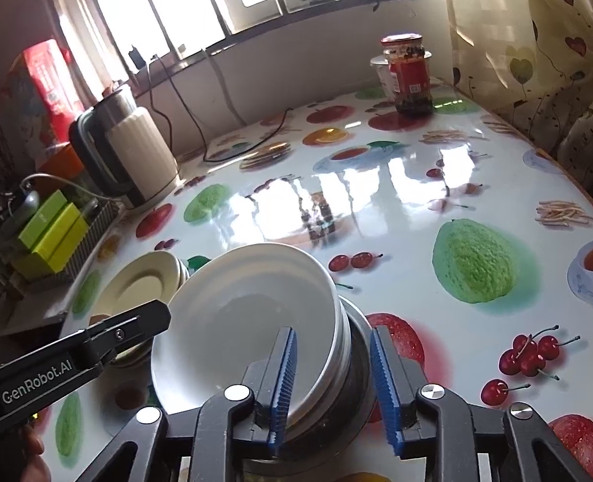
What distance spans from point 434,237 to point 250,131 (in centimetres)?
50.7

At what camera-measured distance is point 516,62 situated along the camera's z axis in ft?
1.17

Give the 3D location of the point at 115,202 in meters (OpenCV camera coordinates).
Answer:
(-0.458, -0.101, 0.651)

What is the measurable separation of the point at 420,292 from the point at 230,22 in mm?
712

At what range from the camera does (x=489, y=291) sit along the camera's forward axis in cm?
18.8

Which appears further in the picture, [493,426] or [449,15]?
[449,15]

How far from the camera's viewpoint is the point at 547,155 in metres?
0.26

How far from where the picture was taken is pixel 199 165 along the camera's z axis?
0.60 m

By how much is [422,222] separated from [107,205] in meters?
0.67

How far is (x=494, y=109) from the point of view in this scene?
0.46 metres

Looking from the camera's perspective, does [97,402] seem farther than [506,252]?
Yes

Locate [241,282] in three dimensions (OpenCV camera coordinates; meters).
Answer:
(-0.033, 0.024, 0.174)

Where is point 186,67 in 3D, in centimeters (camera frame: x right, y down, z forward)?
(-27.8, -42.3, 60.7)

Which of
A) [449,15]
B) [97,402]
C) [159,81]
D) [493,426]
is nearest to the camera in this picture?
[493,426]

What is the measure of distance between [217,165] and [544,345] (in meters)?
0.56

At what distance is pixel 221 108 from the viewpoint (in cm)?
67.7

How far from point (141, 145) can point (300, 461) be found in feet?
1.80

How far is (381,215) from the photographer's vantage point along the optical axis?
0.954 ft

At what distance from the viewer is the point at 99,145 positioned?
0.43 metres

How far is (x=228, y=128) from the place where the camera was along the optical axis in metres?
0.71

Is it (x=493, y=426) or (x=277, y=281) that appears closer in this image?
(x=493, y=426)

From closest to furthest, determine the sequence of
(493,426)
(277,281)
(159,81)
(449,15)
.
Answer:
(493,426)
(277,281)
(449,15)
(159,81)

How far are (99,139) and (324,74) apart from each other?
49.4cm
